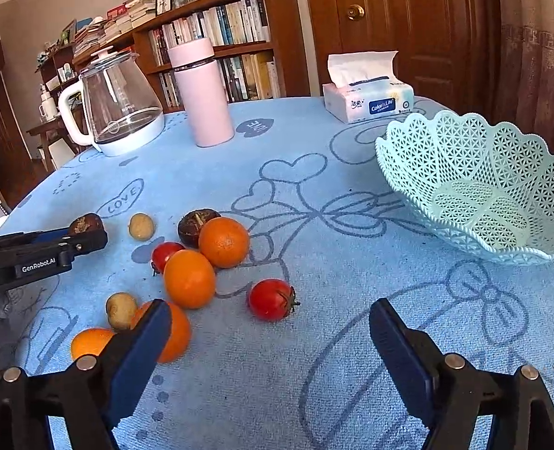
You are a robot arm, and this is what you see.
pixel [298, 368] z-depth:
15.1 cm
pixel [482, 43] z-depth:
74.5 cm
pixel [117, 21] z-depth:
113.1 cm
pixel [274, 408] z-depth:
13.4 cm
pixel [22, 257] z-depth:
12.9 cm
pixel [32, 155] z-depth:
318.2 cm
